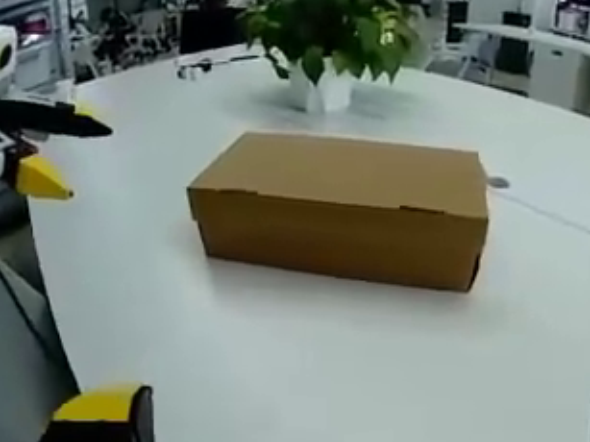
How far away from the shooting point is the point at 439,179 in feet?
1.267

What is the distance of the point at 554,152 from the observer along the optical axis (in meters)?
0.650

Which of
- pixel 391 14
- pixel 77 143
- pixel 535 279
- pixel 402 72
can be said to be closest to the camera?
pixel 535 279

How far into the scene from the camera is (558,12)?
428.5cm

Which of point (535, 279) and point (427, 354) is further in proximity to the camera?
point (535, 279)

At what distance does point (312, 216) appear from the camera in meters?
0.379

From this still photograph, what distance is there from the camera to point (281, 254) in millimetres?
421

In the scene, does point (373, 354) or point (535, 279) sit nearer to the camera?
point (373, 354)

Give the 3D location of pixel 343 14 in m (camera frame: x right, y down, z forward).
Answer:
(0.081, -0.407, 0.723)

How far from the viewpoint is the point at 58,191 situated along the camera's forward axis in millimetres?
283

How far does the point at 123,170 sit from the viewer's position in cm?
69.5

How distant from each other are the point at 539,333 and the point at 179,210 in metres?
0.470

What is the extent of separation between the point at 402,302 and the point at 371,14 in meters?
0.623

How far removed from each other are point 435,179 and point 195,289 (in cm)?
27.2

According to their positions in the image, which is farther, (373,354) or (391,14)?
(391,14)

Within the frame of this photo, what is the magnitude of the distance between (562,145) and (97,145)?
100.0 cm

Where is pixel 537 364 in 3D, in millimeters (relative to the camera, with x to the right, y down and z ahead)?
(203, 127, 288)

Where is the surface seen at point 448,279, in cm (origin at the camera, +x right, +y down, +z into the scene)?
(14.8, 5.8, 37.2)

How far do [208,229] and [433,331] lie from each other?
0.253 meters

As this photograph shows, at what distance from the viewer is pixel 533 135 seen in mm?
723

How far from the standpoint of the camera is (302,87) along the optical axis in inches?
33.85

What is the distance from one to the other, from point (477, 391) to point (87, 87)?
1708 mm

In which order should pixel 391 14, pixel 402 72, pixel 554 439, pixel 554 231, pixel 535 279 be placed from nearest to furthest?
pixel 554 439, pixel 535 279, pixel 554 231, pixel 391 14, pixel 402 72
